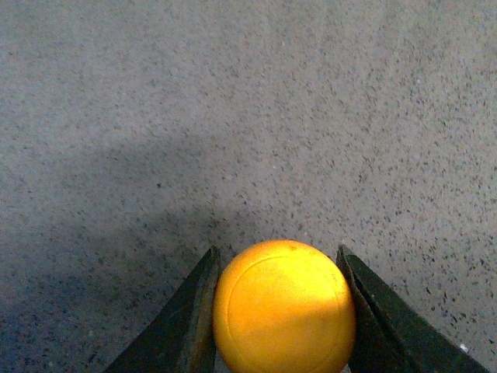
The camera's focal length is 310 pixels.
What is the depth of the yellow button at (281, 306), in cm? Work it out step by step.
Real size ≈ 3.6 cm
Endpoints: (213, 306), (352, 306)
Apparent size = 352 − 213 = 139 px
Depth = focal length × real size / apparent size = 310 × 3.6 / 139 = 8.0 cm
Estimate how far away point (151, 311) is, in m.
0.16
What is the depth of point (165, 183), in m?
0.20
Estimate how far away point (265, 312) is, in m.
0.08
